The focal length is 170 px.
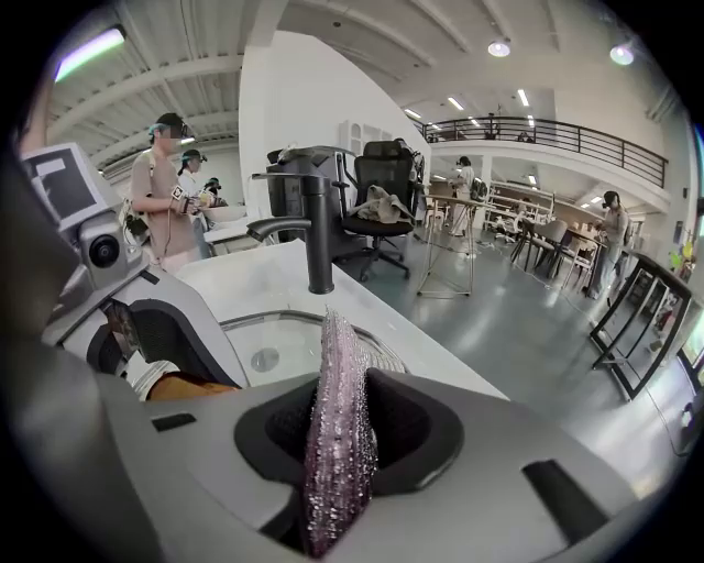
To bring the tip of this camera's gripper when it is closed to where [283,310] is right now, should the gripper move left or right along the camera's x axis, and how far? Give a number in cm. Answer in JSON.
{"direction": "left", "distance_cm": 8.7}

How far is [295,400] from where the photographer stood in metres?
0.067

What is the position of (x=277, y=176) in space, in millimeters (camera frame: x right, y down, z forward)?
(-94, -133, 171)

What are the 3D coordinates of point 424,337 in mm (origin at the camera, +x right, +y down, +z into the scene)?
(79, 60, 177)

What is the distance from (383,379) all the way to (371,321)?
0.423ft

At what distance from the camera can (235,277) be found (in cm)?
33.6

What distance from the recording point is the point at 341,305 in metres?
0.241

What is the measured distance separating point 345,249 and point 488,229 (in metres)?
4.536

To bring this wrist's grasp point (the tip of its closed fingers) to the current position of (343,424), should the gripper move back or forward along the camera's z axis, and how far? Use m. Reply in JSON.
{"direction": "back", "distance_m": 0.041}

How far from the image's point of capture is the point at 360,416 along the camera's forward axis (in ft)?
0.225

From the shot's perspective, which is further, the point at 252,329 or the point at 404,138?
the point at 404,138

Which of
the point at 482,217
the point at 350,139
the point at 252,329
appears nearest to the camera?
the point at 252,329

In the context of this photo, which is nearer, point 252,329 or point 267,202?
point 252,329

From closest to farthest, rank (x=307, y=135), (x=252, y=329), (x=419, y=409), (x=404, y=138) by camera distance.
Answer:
1. (x=419, y=409)
2. (x=252, y=329)
3. (x=307, y=135)
4. (x=404, y=138)

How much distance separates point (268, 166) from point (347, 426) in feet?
6.926

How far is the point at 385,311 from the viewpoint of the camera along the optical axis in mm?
220

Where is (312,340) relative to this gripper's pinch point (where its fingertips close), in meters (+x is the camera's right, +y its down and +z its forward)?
(-0.041, 0.011, 0.077)

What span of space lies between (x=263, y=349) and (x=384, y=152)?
165.6 centimetres

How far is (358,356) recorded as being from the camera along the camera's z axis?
0.089 metres

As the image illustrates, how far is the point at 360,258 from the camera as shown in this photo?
1.620m

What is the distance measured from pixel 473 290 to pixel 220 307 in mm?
1517

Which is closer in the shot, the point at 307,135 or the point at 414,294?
the point at 414,294

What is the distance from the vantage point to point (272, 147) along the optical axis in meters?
1.609

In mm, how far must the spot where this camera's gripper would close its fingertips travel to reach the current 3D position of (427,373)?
89

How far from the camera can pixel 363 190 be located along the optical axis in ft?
4.436

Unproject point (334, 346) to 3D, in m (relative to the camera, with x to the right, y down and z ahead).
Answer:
(-0.011, 0.034, 0.087)

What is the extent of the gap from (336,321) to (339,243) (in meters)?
1.479
